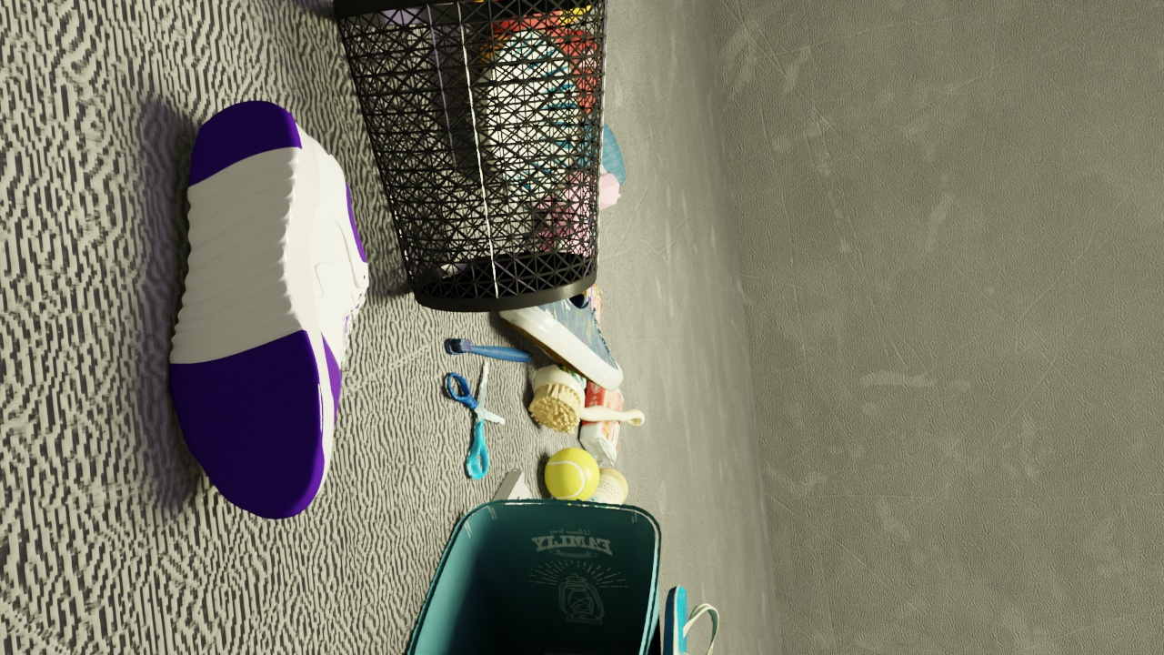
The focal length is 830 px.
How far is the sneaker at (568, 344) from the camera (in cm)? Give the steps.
Edge pixels: (587, 289), (618, 388)
Real size across the view ≈ 12.2 cm
Size in the image = sqrt((618 - 587)^2 + (388 - 289)^2) = 104 px
Depth = focal length * real size / size in the image = 830 * 12.2 / 104 = 97.4 cm
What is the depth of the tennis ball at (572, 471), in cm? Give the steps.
Edge pixels: (544, 474), (600, 474)
Real size across the view ≈ 6.6 cm
Size in the image = 600 - 544 = 56 px
Depth = focal length * real size / size in the image = 830 * 6.6 / 56 = 97.8 cm
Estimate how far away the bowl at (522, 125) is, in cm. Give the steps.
Edge pixels: (516, 32), (540, 198)
Real size across the view ≈ 18.0 cm
Size in the image = sqrt((540 - 516)^2 + (198 - 32)^2) = 168 px
Depth = focal length * real size / size in the image = 830 * 18.0 / 168 = 88.9 cm
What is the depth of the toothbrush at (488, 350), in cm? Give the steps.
Edge pixels: (444, 344), (531, 355)
Real size across the view ≈ 9.2 cm
Size in the image = sqrt((531 - 444)^2 + (355 - 344)^2) = 88 px
Depth = focal length * real size / size in the image = 830 * 9.2 / 88 = 86.8 cm
